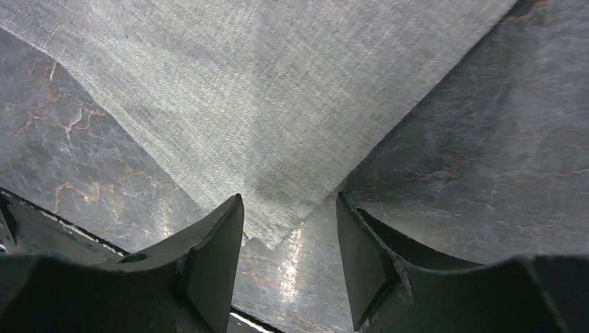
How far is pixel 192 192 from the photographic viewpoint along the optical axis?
0.195m

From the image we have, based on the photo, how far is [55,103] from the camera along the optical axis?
22.9 centimetres

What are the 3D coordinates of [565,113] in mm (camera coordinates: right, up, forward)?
(92, 18, 101)

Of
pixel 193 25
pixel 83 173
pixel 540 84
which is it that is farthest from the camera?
pixel 83 173

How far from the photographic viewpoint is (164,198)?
21.7 cm

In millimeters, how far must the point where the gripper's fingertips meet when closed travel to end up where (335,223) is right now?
29

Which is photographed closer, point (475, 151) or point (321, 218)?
point (475, 151)

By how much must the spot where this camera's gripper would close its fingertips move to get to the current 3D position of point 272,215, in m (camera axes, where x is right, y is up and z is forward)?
(-0.010, -0.010, 0.018)

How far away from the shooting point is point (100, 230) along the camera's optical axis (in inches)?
11.00

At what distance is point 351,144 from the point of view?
0.450 feet

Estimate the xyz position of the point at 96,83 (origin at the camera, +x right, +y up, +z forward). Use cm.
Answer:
(-13.0, 5.6, 19.6)

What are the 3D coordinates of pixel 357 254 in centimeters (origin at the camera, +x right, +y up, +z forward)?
(2.2, -3.0, 10.3)

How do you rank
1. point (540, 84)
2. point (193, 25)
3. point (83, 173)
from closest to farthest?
1. point (540, 84)
2. point (193, 25)
3. point (83, 173)

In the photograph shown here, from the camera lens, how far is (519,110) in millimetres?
106

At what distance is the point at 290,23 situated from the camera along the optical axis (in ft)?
0.416

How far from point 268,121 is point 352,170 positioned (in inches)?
1.84

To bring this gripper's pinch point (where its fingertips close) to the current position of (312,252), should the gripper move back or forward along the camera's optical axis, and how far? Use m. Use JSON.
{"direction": "forward", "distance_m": 0.026}

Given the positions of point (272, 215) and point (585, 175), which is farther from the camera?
point (272, 215)

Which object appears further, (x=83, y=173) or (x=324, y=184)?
(x=83, y=173)

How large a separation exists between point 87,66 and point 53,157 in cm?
12.0

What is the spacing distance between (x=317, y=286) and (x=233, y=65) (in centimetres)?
13.7

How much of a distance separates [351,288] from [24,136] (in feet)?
1.044

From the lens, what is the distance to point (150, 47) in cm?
16.5

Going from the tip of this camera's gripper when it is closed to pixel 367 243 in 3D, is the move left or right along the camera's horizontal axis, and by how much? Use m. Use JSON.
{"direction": "right", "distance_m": 0.024}

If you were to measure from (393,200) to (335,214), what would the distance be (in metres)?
0.031

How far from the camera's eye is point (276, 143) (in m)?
0.149

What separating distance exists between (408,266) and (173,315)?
0.051m
